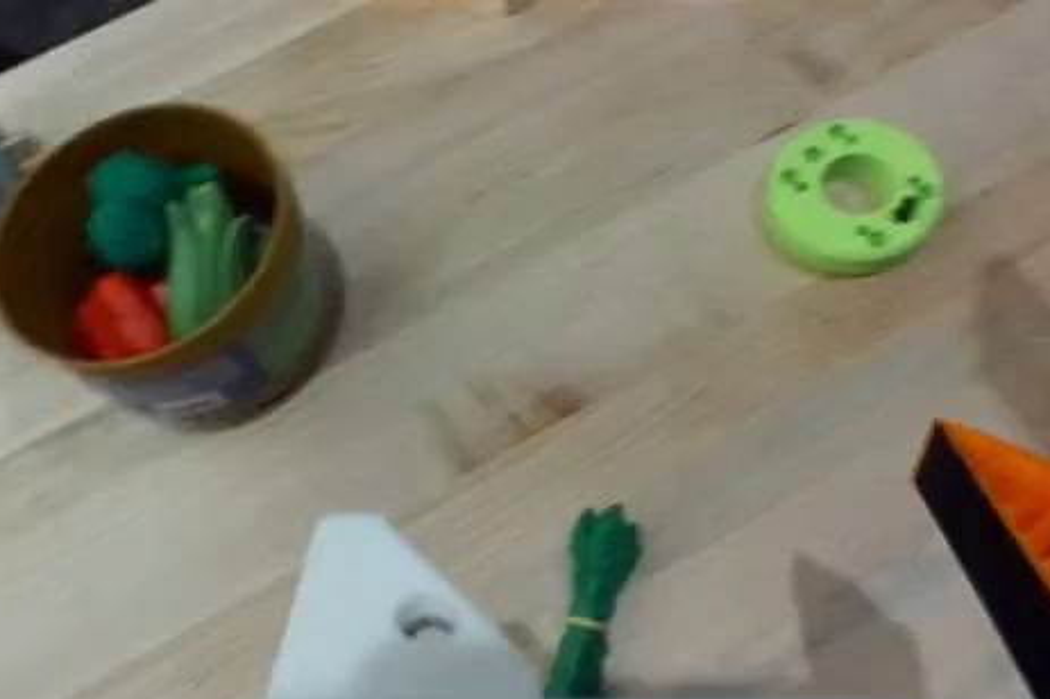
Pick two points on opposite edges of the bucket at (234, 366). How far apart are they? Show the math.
Actual size ≈ 13.6 cm
Edges: (98, 387), (258, 136)
Size in pixels = √((258 - 98)² + (387 - 136)²) = 298 px
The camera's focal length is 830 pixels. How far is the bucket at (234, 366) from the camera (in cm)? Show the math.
Depth = focal length × actual size / size in pixels = 830 × 13.6 / 298 = 37.9 cm
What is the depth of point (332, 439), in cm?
43.2
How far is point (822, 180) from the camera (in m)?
0.44
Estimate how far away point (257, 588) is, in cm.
40.8
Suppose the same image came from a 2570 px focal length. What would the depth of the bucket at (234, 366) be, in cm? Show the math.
Depth = focal length × actual size / size in pixels = 2570 × 13.6 / 298 = 117.3 cm
